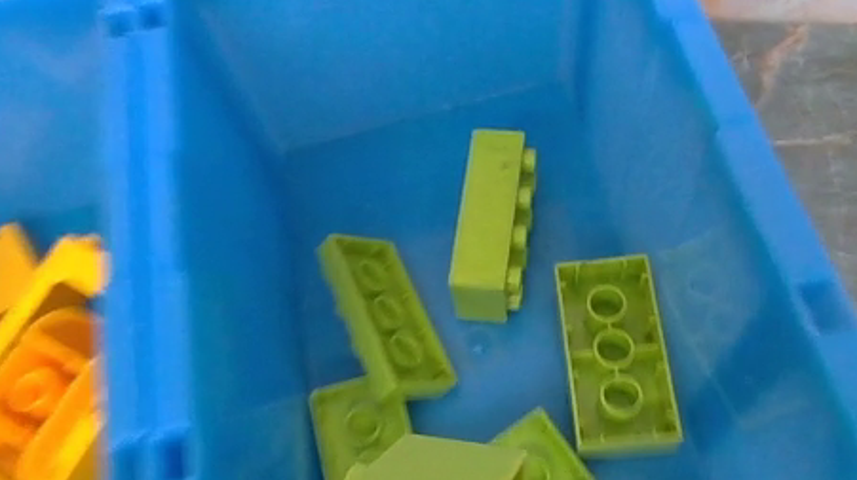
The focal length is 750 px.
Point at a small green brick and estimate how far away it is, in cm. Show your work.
Position in the image: (392, 332)
Endpoints: (344, 236), (421, 397)
Apparent size = √((421 − 344)² + (397 − 236)²) = 178 px
True size ≈ 6.6 cm
Distance = focal length × true size ÷ apparent size = 750 × 6.6 ÷ 178 = 27.8 cm
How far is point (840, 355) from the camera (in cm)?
14.6
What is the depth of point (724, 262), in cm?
18.5
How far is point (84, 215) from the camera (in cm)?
33.0
